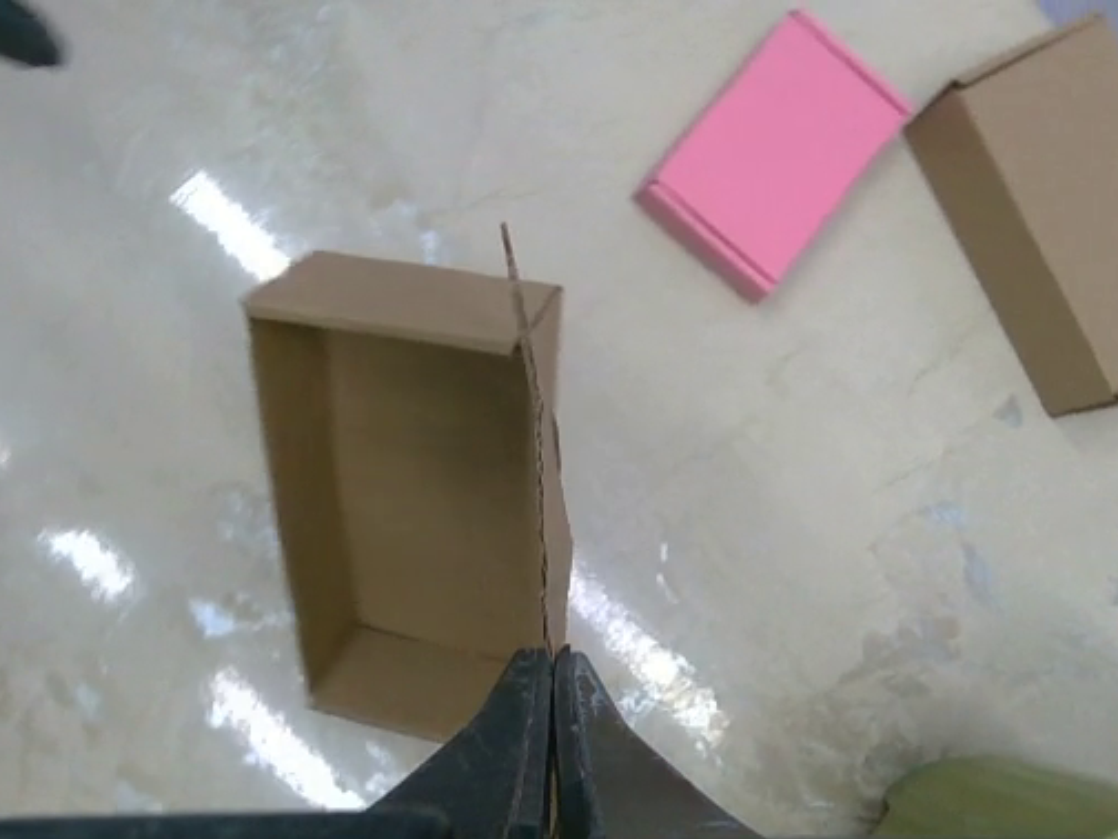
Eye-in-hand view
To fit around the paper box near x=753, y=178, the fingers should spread 3.2 in.
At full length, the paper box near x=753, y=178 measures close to 5.2 in.
